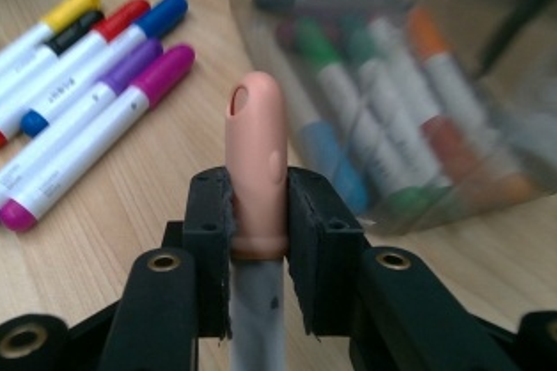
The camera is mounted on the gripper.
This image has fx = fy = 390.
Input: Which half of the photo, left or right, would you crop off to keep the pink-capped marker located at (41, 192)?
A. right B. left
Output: A
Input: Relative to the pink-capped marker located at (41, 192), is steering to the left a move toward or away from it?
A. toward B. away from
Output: A
